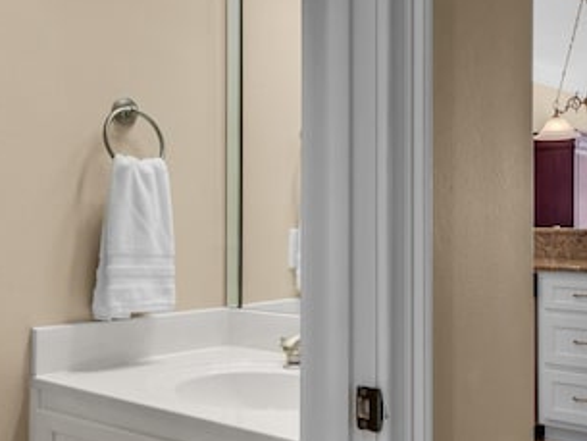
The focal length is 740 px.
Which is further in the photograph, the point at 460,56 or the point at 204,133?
the point at 204,133

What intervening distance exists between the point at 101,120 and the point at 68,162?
14 centimetres

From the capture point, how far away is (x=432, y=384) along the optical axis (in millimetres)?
1043

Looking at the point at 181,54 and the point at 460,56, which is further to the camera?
the point at 181,54

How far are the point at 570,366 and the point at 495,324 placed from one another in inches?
94.0

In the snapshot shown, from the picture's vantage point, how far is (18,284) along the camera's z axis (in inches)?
73.2

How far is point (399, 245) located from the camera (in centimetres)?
100

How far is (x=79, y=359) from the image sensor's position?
1.95 meters

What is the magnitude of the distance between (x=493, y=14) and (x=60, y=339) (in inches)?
51.1

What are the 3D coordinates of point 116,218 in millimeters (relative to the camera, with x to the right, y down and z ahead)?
(-438, -5, 1956)

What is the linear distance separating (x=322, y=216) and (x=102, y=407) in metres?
0.84

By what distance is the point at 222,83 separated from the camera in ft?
7.40

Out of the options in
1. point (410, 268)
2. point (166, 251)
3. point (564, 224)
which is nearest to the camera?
point (410, 268)

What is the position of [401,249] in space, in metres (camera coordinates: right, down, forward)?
(0.15, 0.04, 1.00)

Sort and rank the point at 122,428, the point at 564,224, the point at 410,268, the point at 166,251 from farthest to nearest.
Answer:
the point at 564,224 → the point at 166,251 → the point at 122,428 → the point at 410,268

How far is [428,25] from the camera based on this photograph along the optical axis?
102cm

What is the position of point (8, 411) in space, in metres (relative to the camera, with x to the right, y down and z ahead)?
(-0.65, 0.44, 1.85)

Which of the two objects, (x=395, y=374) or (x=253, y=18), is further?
(x=253, y=18)

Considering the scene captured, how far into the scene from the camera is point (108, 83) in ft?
6.58

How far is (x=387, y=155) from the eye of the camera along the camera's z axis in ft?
3.28

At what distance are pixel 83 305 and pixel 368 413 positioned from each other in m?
1.17

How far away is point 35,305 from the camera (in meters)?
1.90

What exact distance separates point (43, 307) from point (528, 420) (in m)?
1.19
